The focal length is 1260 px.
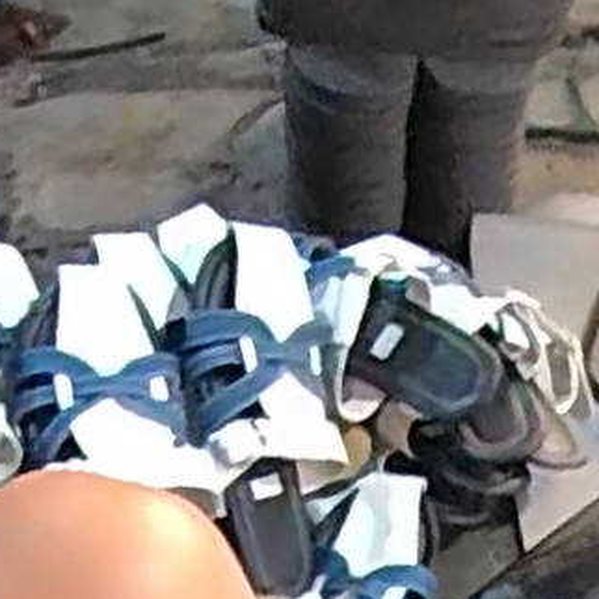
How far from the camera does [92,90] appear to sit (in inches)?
51.17

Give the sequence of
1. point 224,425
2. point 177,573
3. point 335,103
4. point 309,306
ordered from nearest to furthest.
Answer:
point 177,573, point 224,425, point 309,306, point 335,103

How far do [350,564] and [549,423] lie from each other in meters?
0.161

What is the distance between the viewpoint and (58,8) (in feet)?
4.584

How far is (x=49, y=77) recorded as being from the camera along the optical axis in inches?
51.14

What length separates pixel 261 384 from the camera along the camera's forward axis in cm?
76.1

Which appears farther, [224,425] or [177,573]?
[224,425]

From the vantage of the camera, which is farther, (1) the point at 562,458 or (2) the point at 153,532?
(1) the point at 562,458

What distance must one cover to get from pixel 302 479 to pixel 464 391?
0.120 meters

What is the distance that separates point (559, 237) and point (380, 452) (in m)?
0.335

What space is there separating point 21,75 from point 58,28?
0.137 metres

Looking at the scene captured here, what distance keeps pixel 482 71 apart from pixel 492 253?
0.178m

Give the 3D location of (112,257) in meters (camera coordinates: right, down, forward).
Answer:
(-0.114, -0.025, 0.780)

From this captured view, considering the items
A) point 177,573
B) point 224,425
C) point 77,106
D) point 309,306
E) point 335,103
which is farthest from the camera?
point 77,106

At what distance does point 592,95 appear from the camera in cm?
125.4

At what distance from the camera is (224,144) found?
118.4 cm

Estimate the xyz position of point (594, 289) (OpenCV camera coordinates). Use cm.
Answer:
(25.3, -0.9, 106.5)

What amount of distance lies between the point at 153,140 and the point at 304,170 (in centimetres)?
24.4

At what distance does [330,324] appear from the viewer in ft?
2.635

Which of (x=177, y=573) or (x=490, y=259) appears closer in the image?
(x=177, y=573)

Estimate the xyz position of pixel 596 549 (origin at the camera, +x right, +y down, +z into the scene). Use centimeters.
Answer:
(19.7, 16.7, 82.1)

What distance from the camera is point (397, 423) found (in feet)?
2.715

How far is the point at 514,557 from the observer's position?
34.01 inches
